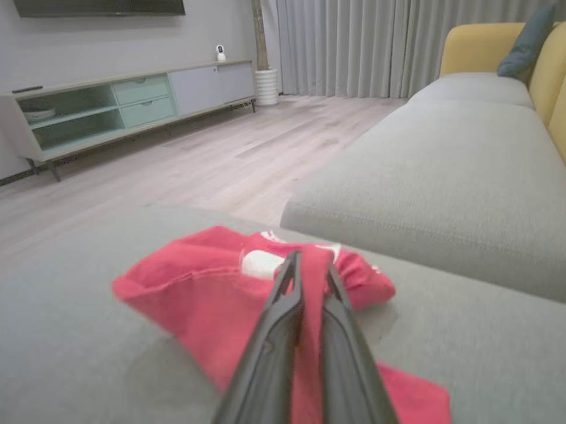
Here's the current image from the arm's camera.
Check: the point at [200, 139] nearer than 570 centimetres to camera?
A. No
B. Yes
B
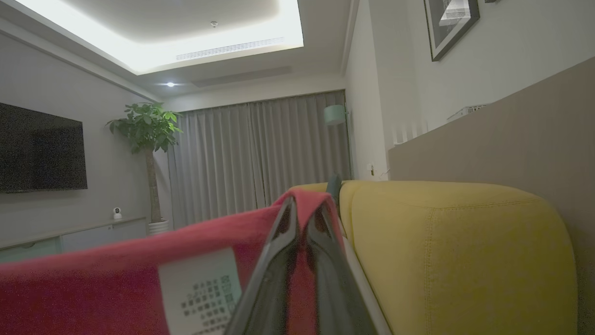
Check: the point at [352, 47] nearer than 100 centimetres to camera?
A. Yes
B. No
B
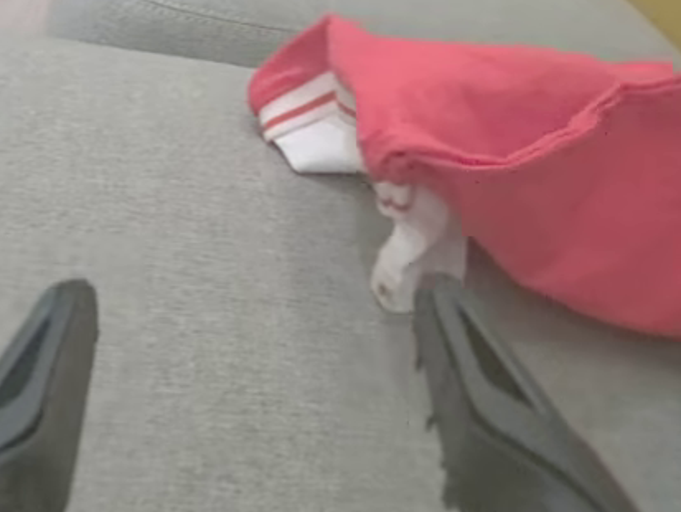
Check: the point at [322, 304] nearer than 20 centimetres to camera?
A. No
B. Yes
A
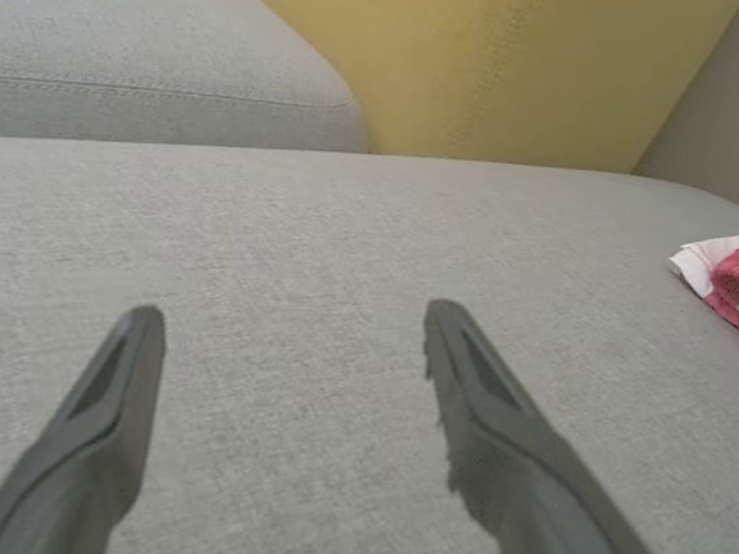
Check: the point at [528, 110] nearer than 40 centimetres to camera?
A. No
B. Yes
A
